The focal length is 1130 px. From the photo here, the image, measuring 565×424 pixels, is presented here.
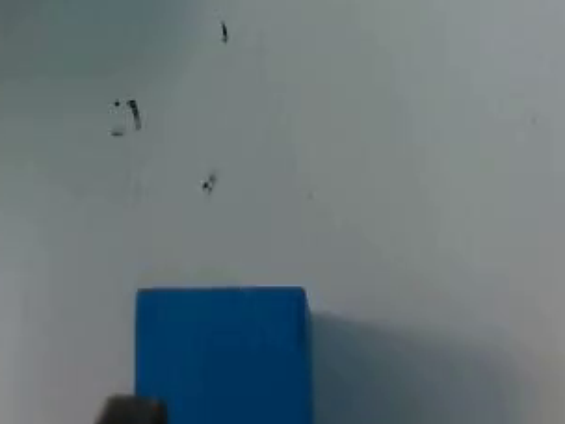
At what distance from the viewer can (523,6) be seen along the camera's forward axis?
0.387 m

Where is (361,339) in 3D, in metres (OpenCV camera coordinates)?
(0.025, 0.040, 0.364)

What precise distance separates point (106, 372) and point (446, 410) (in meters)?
0.109

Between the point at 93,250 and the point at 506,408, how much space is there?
142mm

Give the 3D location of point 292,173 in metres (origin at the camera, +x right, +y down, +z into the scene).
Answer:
(0.003, -0.013, 0.379)

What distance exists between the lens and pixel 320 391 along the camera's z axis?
0.361 m

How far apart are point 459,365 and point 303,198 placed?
0.073 metres

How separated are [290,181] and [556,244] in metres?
0.087

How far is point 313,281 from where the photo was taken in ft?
1.213

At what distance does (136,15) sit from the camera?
0.398 metres

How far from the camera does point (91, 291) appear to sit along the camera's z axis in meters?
0.375

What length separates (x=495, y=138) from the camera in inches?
14.83

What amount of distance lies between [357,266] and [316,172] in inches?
1.37

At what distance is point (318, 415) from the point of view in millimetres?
359

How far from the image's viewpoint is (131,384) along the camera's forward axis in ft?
1.203

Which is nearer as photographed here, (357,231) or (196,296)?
(196,296)

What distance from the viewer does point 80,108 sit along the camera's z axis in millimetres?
391

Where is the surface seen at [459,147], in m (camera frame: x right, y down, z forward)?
(0.058, -0.021, 0.377)

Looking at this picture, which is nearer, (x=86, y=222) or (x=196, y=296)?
(x=196, y=296)

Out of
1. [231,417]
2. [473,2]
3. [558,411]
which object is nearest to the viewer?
[231,417]

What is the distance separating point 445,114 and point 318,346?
0.289 ft

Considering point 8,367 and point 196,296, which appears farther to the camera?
point 8,367

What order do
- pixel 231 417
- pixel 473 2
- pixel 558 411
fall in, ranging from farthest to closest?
pixel 473 2
pixel 558 411
pixel 231 417
